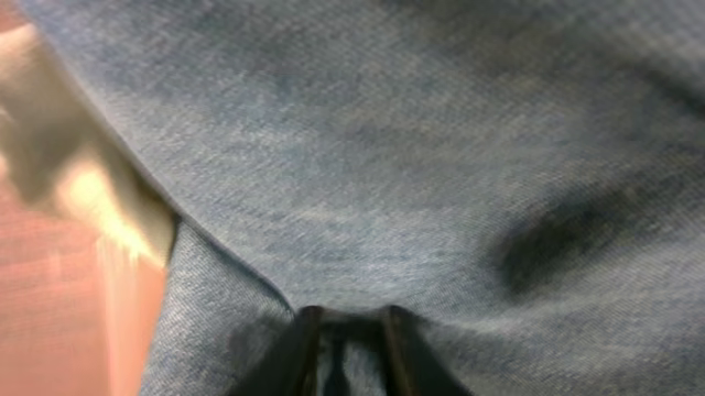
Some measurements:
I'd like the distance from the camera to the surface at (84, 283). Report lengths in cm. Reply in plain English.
Close to 18.2 centimeters.

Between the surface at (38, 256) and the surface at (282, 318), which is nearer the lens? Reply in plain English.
The surface at (282, 318), I think.

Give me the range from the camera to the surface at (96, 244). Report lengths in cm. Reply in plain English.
I'd say 18.2 centimeters.

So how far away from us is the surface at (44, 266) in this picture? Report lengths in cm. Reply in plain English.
The camera is 18.1 centimeters from the surface at (44, 266).

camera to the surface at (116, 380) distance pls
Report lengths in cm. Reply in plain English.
About 18.4 centimeters.

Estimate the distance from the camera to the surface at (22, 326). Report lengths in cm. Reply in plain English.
Maybe 18.1 centimeters.

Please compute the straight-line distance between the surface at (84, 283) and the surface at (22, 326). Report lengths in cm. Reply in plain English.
roughly 3.7 centimeters

